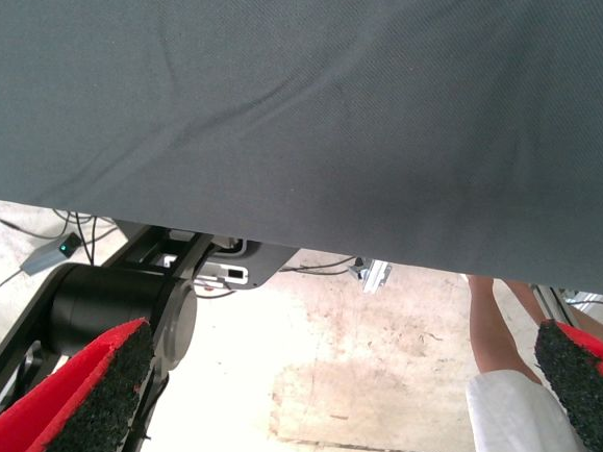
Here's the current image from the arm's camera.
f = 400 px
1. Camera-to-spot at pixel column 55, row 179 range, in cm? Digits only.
21.6
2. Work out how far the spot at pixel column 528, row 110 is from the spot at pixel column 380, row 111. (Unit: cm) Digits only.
6.4
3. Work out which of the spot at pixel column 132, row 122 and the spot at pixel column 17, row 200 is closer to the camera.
spot at pixel column 132, row 122
